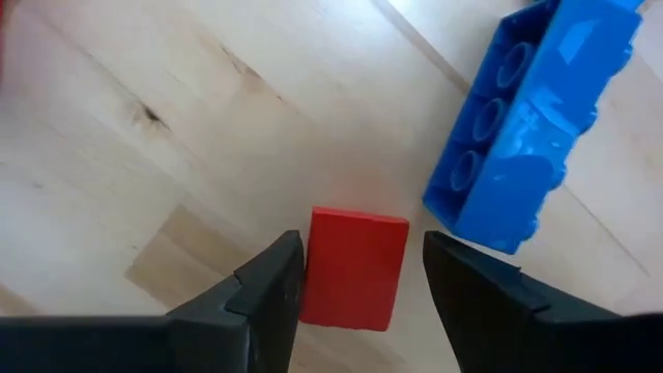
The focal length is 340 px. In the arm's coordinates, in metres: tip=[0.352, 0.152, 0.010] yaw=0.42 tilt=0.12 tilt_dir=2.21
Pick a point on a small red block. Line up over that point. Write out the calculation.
Small red block: pixel (353, 266)
Going straight down, the gripper lands at: (369, 244)
Error right in the picture ~ -0.005 m
Error up in the picture ~ -0.006 m
Picture right, in the arm's axes = (cos(yaw), sin(yaw)) = (cos(0.42), sin(0.42)) = (0.913, 0.408)
Picture up, in the arm's axes = (-sin(yaw), cos(yaw)) = (-0.408, 0.913)
Move = error right * picture right + error up * picture up = -0.005 * (0.913, 0.408) + (-0.006) * (-0.408, 0.913) = (-0.002, -0.008) m
Goal = tip + move = (0.352, 0.152) + (-0.002, -0.008) = (0.350, 0.144) m
Distance to move = sqrt((-0.002)**2 + (-0.008)**2) = 0.008 m
Lined up before the move (within 0.02 m)? 0.008 < 0.02, so yes
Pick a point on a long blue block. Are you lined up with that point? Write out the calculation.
Long blue block: pixel (528, 123)
Going straight down, the gripper lands at: (369, 244)
Error right in the picture ~ 0.038 m
Error up in the picture ~ 0.040 m
Picture right, in the arm's axes = (cos(yaw), sin(yaw)) = (cos(0.42), sin(0.42)) = (0.913, 0.408)
Picture up, in the arm's axes = (-sin(yaw), cos(yaw)) = (-0.408, 0.913)
Move = error right * picture right + error up * picture up = 0.038 * (0.913, 0.408) + 0.040 * (-0.408, 0.913) = (0.018, 0.052) m
Goal = tip + move = (0.352, 0.152) + (0.018, 0.052) = (0.370, 0.204) m
Distance to move = sqrt(0.018**2 + 0.052**2) = 0.055 m
Lined up (within 0.02 m)? 0.055 >= 0.02, so no
